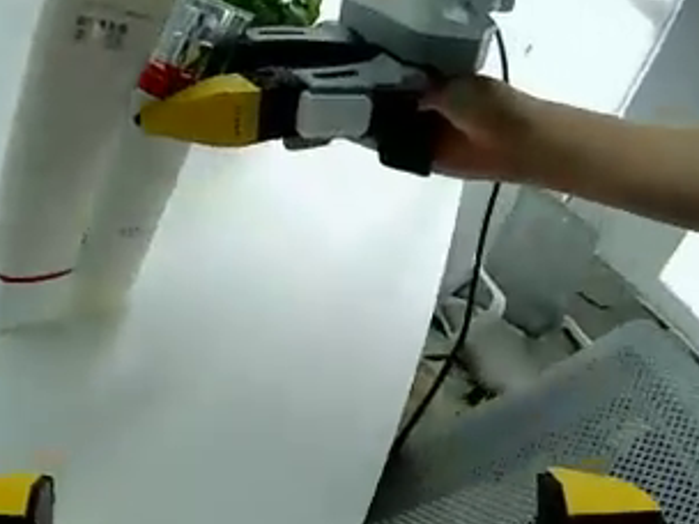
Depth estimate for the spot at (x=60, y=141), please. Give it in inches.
6.0 inches.
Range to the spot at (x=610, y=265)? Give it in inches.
89.8 inches.
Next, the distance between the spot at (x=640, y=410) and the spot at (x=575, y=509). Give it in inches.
5.4 inches.
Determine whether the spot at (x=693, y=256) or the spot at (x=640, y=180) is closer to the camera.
The spot at (x=640, y=180).
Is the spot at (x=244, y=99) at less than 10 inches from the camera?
Yes.
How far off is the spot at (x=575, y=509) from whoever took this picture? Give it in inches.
3.6 inches.
